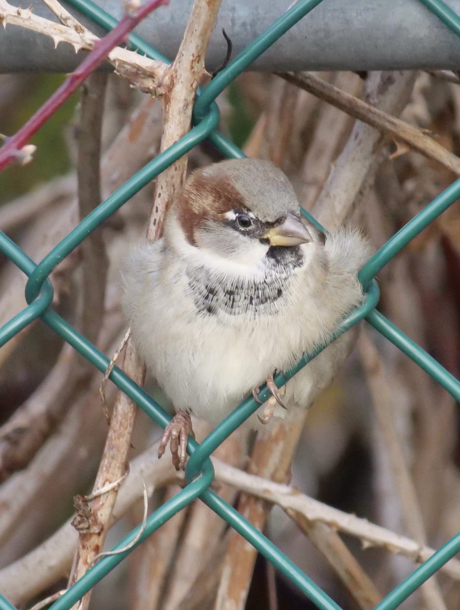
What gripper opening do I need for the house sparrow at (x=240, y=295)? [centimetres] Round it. 5 centimetres.
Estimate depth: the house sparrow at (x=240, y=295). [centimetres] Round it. 25 centimetres.
